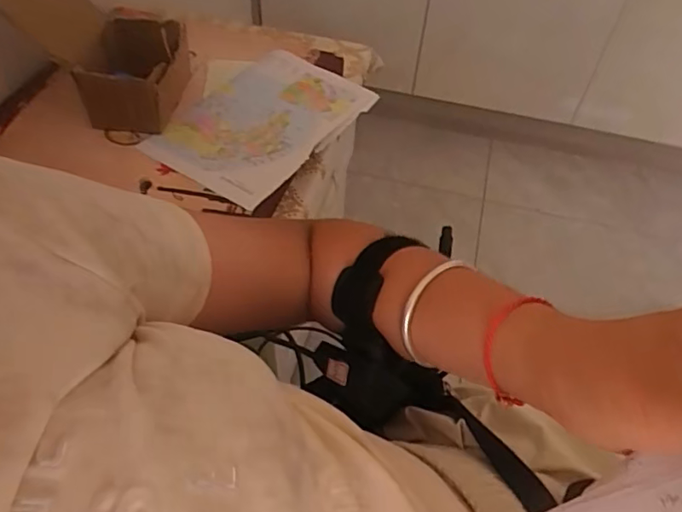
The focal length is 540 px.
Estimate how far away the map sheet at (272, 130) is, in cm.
62.7
